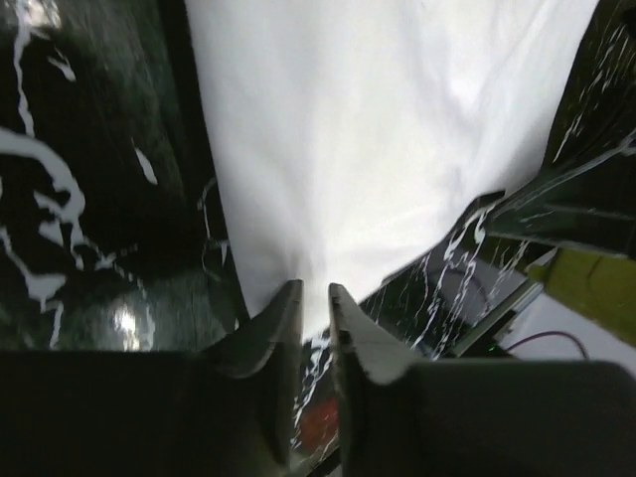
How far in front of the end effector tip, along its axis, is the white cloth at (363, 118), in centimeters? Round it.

5 cm from the fingertips.

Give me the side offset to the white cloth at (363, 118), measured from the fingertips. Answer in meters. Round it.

Looks like 0.02 m right.

